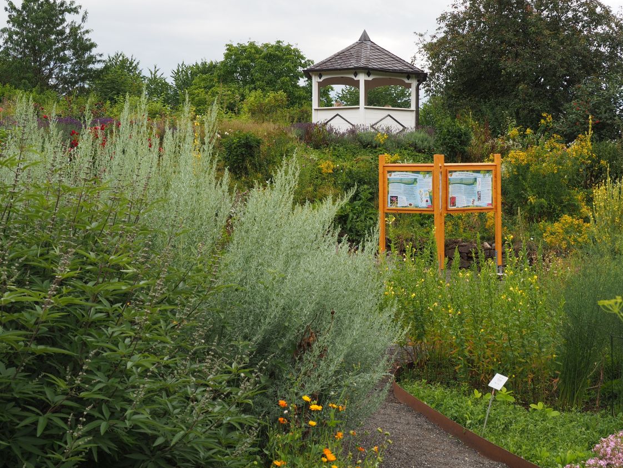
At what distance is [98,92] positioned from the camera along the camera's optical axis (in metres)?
38.8

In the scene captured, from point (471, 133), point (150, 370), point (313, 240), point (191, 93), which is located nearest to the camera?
point (150, 370)

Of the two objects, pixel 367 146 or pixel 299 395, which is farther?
pixel 367 146

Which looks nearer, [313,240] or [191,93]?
[313,240]

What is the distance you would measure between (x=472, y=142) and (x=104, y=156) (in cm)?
1326

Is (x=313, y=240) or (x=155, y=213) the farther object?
(x=313, y=240)

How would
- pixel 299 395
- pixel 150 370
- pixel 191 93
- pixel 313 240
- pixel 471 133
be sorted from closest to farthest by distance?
pixel 150 370, pixel 299 395, pixel 313 240, pixel 471 133, pixel 191 93

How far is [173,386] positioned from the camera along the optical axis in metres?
2.24

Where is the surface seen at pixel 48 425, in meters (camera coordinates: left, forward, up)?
(0.83, 2.16, -0.60)

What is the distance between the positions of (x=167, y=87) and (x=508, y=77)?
29.0m

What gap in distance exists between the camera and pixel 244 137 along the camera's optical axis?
13.6 meters

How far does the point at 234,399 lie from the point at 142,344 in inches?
23.2

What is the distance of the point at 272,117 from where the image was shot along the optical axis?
22.7 meters

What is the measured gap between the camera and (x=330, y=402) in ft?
11.2

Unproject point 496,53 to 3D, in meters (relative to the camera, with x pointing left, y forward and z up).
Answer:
(-6.10, 21.38, 5.95)

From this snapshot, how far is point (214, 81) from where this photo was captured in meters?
44.3

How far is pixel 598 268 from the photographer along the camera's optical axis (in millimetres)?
4837

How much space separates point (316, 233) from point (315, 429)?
1430 millimetres

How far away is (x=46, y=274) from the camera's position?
2.49m

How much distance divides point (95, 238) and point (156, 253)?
52 centimetres

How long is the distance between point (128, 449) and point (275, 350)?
1134 millimetres

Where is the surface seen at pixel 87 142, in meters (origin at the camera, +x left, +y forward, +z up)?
(1.40, 4.23, 0.58)

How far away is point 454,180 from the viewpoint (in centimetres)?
883
